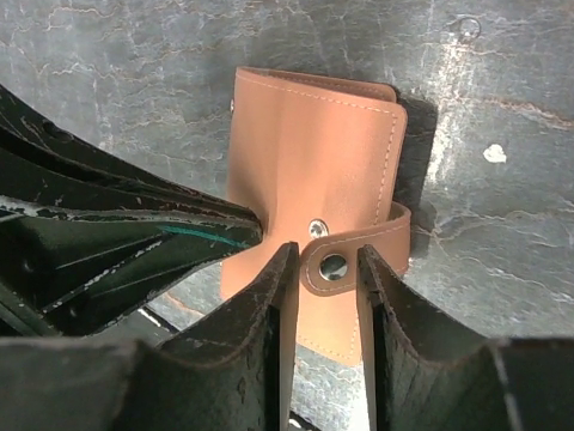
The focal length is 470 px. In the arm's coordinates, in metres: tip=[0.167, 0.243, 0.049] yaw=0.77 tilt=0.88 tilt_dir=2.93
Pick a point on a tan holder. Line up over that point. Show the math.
Tan holder: at (315, 146)
Spot straight below the gripper: (335, 250)
Offset right in the picture: about -0.020 m
Offset up in the picture: about 0.032 m
Picture right, in the arm's axes = (cos(yaw), sin(yaw)) = (cos(0.77), sin(0.77)) = (0.718, 0.696)
Picture up, in the arm's axes = (-sin(yaw), cos(yaw)) = (-0.696, 0.718)
Move = offset right * picture right + offset up * picture up = -0.020 * (0.718, 0.696) + 0.032 * (-0.696, 0.718) = (-0.037, 0.009) m
Goal = tip + move = (0.167, 0.243) + (-0.037, 0.009) = (0.130, 0.252) m
Distance to move = sqrt((-0.037)^2 + 0.009^2) = 0.038 m
Already lined up (within 0.02 m)? 0.038 >= 0.02, so no
